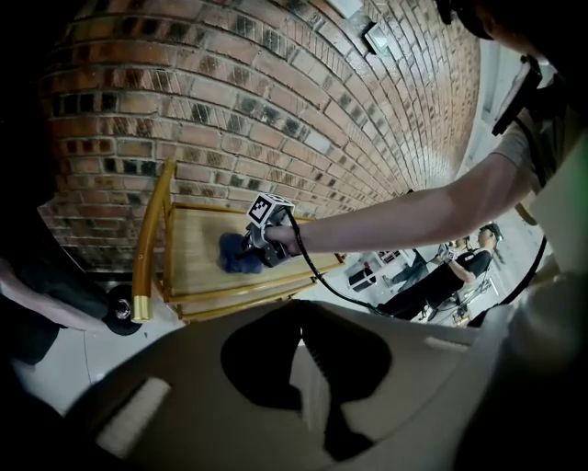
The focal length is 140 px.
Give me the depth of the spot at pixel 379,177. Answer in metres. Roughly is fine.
0.80
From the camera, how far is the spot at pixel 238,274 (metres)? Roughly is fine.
0.35
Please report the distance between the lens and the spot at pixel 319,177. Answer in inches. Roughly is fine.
24
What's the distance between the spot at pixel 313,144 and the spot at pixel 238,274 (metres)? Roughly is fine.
0.50
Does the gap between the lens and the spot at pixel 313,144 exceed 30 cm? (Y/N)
Y.
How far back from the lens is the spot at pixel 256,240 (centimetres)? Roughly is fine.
30
